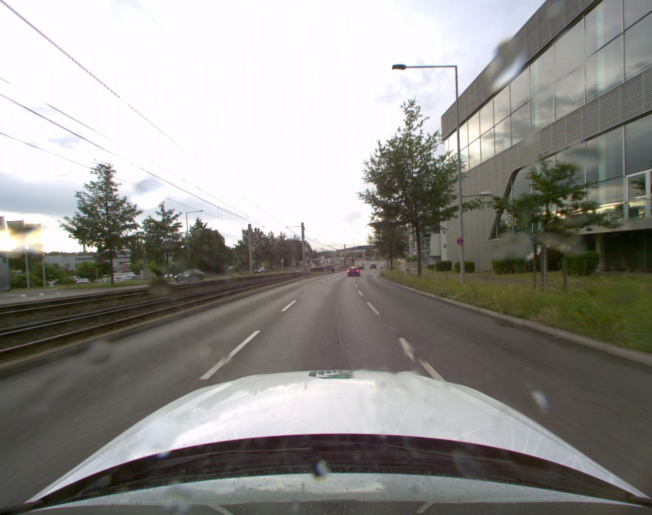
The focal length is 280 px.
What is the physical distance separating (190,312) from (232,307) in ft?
5.84

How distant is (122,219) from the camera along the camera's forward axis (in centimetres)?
3085

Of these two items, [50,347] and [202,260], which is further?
[202,260]

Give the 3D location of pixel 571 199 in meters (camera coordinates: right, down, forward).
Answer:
(6.52, -1.51, 7.36)

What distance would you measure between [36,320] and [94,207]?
90.2ft

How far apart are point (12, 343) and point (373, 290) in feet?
49.6

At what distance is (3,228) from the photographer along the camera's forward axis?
30682 millimetres

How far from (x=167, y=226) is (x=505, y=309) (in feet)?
142

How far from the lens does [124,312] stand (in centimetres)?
1024

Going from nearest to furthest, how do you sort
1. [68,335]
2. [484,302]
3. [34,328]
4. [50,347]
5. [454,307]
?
[50,347] < [68,335] < [34,328] < [484,302] < [454,307]

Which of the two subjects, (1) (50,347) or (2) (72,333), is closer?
(1) (50,347)

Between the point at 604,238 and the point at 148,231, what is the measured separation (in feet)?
157

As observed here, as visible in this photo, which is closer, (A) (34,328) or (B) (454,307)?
(A) (34,328)

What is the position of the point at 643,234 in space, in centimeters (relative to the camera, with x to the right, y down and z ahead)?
(1951, -136, 1693)

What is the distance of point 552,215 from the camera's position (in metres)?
7.95

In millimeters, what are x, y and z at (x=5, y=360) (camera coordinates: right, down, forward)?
(-5868, 1870, 5044)

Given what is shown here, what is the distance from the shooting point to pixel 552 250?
20.0 metres

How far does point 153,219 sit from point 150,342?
40899mm

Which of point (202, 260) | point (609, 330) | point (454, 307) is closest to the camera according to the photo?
point (609, 330)

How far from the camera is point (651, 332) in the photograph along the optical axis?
4512 millimetres

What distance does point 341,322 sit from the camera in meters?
7.51

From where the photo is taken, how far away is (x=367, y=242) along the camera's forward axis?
3763 cm

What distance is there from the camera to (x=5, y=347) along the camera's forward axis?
596 cm
